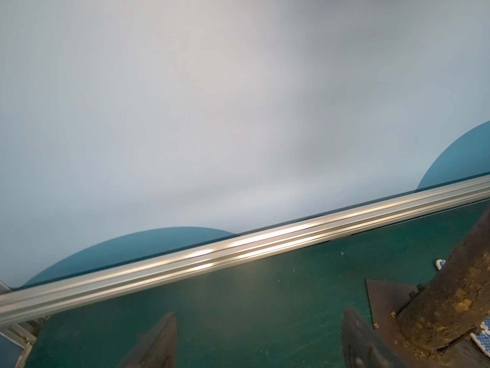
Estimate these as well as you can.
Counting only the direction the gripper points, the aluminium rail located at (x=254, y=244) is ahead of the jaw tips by 21.9 cm.
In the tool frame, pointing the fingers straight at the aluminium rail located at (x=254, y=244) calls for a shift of 0.6 cm to the left and 14.9 cm down.
